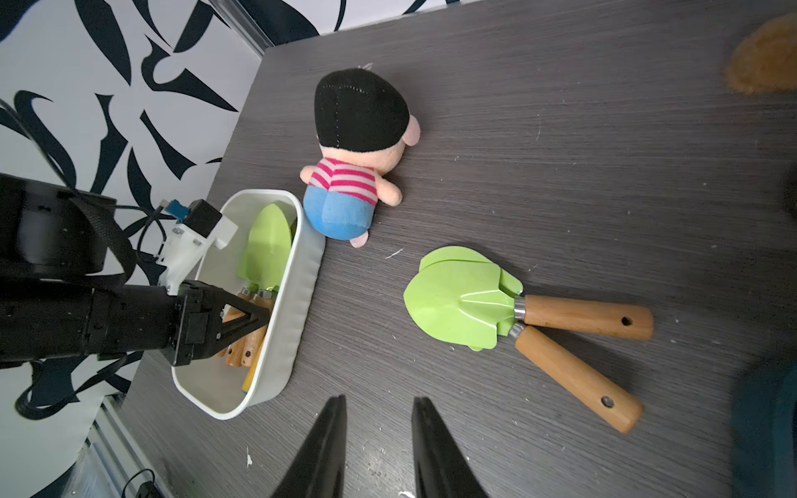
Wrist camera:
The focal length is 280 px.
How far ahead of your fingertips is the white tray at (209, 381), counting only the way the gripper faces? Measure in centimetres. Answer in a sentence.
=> In the gripper's forward direction, the gap from the tips to the white tray measures 17.9 cm.
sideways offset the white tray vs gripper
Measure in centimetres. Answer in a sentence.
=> For the fingers to line up with the white tray, the hand should shift 22.1 cm to the left.
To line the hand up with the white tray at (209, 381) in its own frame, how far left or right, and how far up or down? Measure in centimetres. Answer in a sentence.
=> Aligning the claw with the white tray at (209, 381) in the tool frame takes 22.1 cm to the left and 20.3 cm down.
